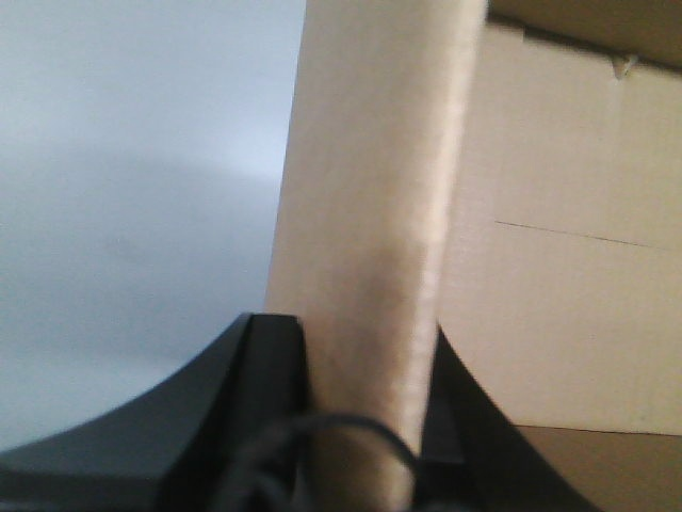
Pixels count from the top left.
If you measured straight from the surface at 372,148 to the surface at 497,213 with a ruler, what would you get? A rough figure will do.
11 in
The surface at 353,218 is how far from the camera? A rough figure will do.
4 in
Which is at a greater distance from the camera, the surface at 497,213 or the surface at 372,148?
The surface at 497,213
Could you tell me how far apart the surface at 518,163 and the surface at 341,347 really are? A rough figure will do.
11 in
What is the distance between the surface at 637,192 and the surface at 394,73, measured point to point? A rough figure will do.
14 in
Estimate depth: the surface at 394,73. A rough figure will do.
3 in
